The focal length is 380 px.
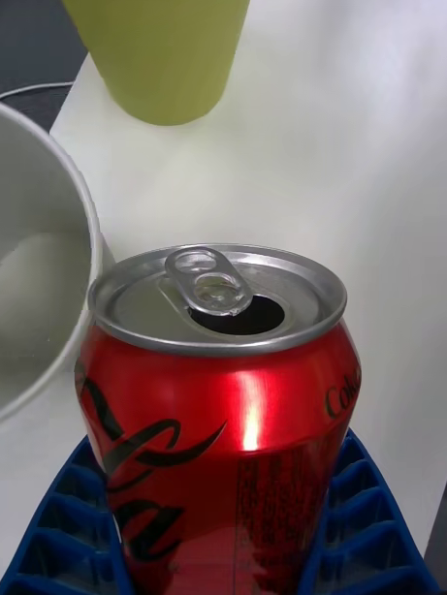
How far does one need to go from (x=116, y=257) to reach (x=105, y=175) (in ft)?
0.337

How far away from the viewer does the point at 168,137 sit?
0.474 metres

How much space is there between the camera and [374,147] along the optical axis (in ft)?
1.625

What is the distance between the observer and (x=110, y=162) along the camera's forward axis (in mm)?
464

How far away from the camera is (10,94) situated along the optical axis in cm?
124.3

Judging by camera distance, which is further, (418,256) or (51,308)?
(418,256)

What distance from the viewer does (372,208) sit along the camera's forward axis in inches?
19.12

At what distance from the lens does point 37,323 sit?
1.427 feet

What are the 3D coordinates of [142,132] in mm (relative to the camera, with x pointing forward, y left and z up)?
(471, 102, 206)

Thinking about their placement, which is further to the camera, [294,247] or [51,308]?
[294,247]

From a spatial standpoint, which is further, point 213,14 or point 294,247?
point 294,247

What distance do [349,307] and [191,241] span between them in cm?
21.0

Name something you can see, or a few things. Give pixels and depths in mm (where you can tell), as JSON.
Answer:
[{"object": "can", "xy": [221, 420]}, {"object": "green bin", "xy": [156, 47], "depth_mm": 310}]

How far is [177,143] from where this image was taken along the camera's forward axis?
47.4 cm

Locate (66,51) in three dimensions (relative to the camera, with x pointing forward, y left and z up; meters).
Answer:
(1.277, 0.535, 0.838)

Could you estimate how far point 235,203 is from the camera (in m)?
0.471

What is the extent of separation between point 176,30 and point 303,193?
245 millimetres

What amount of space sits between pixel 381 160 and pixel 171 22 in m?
0.325
